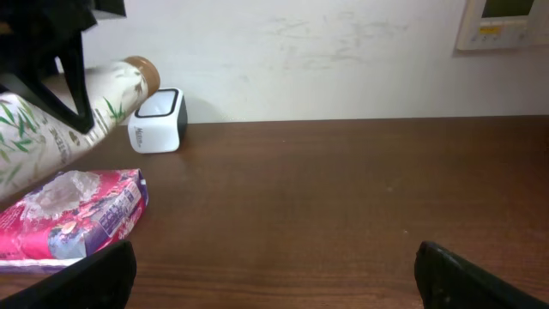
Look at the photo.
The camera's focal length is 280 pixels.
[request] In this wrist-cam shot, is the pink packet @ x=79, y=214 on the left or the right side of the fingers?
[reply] left
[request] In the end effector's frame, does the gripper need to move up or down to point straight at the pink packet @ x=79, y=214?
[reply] down
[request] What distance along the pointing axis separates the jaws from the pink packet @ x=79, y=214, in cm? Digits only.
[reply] 16.3
